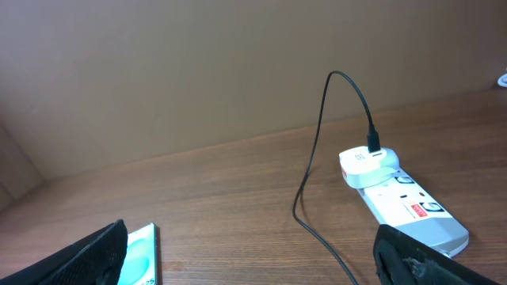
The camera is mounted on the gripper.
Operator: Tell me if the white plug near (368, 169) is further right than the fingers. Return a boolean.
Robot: true
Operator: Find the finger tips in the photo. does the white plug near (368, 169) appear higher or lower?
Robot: In the photo, the white plug near (368, 169) appears higher than the finger tips.
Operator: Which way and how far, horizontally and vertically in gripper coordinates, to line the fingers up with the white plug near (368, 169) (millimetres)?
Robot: Move the gripper 145 millimetres right and 93 millimetres down.
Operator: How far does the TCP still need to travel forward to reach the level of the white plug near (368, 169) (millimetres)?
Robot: 206 millimetres ahead.
